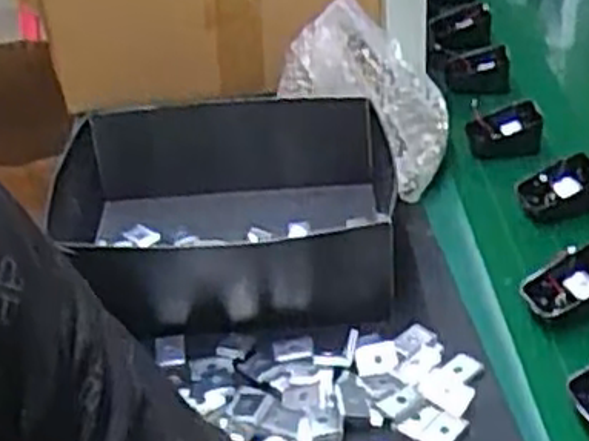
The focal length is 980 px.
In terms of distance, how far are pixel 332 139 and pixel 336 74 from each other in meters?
0.068

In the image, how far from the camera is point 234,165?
0.843m

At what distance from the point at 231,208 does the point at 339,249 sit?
216 mm

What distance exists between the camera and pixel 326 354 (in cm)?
65.5

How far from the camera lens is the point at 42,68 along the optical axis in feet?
5.445

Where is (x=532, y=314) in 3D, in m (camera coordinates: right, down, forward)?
(0.172, 0.068, 0.700)

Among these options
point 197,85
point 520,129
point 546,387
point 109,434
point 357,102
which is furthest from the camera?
point 197,85

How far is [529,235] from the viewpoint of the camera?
82.3 centimetres

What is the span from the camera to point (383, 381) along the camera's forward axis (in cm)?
64.0

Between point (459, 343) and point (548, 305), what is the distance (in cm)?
8.4

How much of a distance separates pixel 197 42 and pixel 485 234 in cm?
35.3

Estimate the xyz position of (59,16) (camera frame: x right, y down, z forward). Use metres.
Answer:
(-0.240, -0.209, 1.027)

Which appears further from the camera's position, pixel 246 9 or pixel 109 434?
pixel 246 9

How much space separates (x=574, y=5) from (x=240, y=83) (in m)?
1.826

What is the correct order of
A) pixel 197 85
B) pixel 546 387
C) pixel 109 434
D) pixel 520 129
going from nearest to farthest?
pixel 109 434
pixel 546 387
pixel 520 129
pixel 197 85

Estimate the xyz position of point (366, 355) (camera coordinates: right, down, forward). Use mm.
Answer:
(48, 90, 652)

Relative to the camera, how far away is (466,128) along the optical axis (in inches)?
36.28

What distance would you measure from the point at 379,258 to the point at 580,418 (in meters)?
0.168

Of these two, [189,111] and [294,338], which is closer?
[294,338]

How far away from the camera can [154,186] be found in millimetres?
848

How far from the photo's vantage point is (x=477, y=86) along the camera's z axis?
101.8 cm

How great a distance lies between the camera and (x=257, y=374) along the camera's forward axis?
655 mm

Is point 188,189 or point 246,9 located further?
point 246,9
